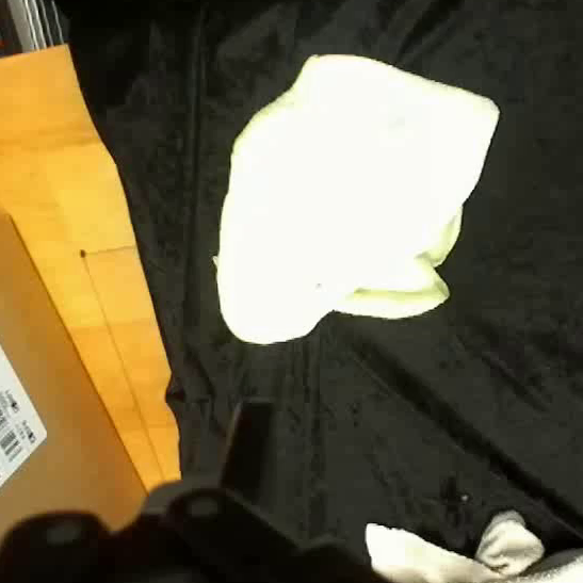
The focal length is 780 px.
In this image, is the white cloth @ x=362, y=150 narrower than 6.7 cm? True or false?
false

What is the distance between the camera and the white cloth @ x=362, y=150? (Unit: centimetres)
It's 47 cm away.

